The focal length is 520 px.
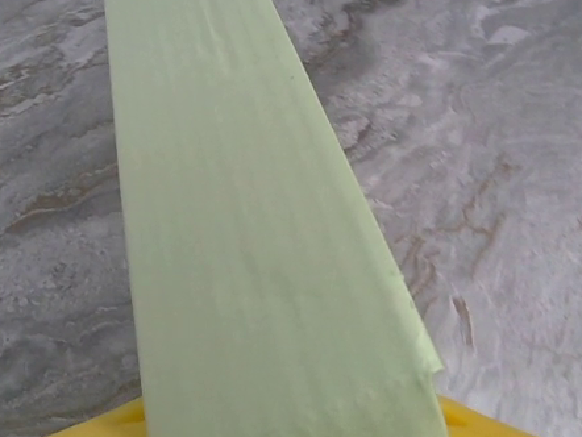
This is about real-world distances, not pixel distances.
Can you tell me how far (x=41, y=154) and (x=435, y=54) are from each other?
256 millimetres

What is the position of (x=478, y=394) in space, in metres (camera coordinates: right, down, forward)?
(0.076, 0.071, 0.207)

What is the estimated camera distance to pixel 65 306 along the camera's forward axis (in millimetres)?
225

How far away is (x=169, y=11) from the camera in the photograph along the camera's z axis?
0.113 m

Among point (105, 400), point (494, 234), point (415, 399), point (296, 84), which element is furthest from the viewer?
point (494, 234)

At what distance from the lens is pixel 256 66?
0.093 metres

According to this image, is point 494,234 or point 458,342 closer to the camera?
point 458,342

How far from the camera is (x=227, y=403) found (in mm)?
62

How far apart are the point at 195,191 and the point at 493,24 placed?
364 millimetres

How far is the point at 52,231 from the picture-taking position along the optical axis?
0.820ft

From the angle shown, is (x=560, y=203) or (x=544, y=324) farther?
(x=560, y=203)

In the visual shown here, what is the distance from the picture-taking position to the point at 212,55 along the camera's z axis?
0.099 metres

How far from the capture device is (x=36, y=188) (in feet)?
0.875

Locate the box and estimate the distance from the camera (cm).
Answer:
(252, 246), 7.3 cm

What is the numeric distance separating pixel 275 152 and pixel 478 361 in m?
0.173

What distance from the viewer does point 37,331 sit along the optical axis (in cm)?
21.7

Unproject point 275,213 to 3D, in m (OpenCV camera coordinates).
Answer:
(-0.002, -0.001, 0.075)

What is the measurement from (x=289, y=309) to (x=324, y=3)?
366mm
